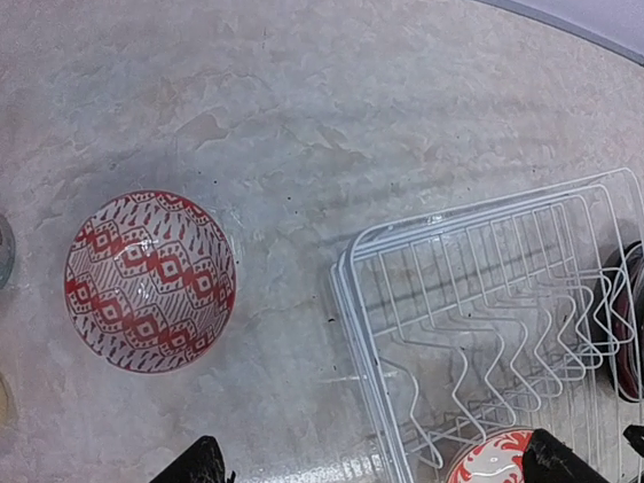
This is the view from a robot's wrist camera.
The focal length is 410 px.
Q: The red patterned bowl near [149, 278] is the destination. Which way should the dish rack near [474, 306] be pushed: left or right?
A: Left.
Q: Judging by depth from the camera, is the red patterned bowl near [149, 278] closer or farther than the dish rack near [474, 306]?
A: Closer.
